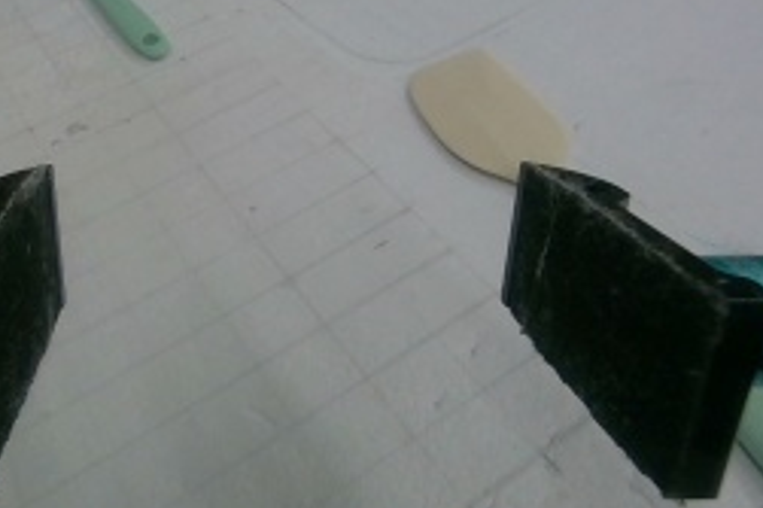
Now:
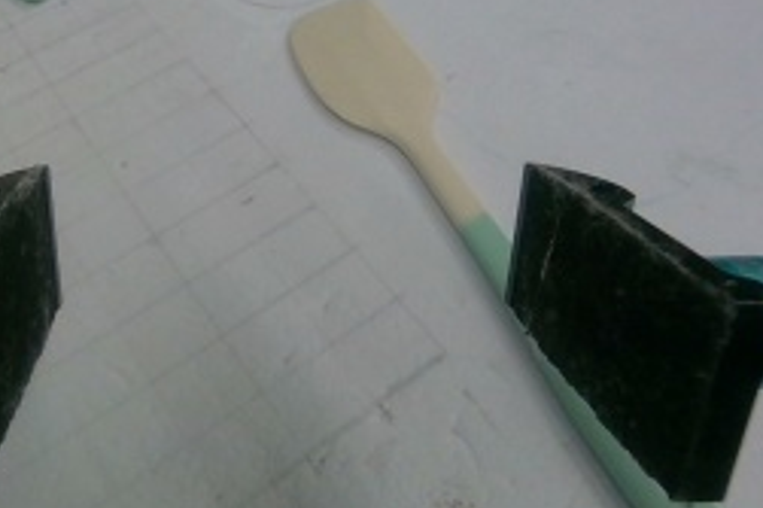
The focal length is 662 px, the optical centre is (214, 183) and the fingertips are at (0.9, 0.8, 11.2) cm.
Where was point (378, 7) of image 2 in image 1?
[496, 60]
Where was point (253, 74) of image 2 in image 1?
[376, 124]
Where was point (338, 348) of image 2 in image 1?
[492, 393]
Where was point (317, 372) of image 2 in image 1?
[472, 418]
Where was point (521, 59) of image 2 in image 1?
[651, 108]
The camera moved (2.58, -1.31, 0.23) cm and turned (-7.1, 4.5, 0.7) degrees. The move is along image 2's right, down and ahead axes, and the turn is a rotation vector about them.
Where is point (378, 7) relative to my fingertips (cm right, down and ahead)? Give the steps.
Same point in image 1: (496, 60)
Lens distortion: small
With the camera's turn undone = (496, 60) rotated by (7.1, -4.5, -0.7) degrees = (442, -25)
Shift in x = 442 − 378 = 64 px
Pixels from centre = 442 − 214 = 228 px
Depth = (focal length × move right − pixels from centre × move ahead) / shift = (662 × 2.58 − 228 × 0.23) / 64 = (1707.96 − 52.44) / 64 = 1655.52 / 64 = 25.9 cm
Right of the camera = (x − centre x) × depth / focal length = (378 − 214) × 25.9 / 662 = 6.4 cm
Down from the camera = (y − centre y) × depth / focal length = (7 − 183) × 25.9 / 662 = -6.9 cm
Offset = (right, down, depth) − fingertips = (6.4, -6.9, 25.9) − (0.9, 0.8, 11.2) = (5.5, -7.7, 14.7) cm
Is that point where the fingertips would close? no
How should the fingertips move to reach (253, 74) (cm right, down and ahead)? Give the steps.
Same point in image 1: (376, 124)
Lens distortion: small
With the camera's turn undone = (376, 124) rotated by (7.1, -4.5, -0.7) degrees = (323, 40)
Shift in x = 323 − 253 = 70 px
Pixels from centre = 323 − 214 = 109 px
Depth = (focal length × move right − pixels from centre × move ahead) / shift = (662 × 2.58 − 109 × 0.23) / 70 = (1707.96 − 25.07) / 70 = 1682.89 / 70 = 24.0 cm
Right of the camera = (x − centre x) × depth / focal length = (253 − 214) × 24.0 / 662 = 1.4 cm
Down from the camera = (y − centre y) × depth / focal length = (74 − 183) × 24.0 / 662 = -4.0 cm
Offset = (right, down, depth) − fingertips = (1.4, -4.0, 24.0) − (0.9, 0.8, 11.2) = (0.5, -4.8, 12.8) cm
Is that point where the fingertips would close? no
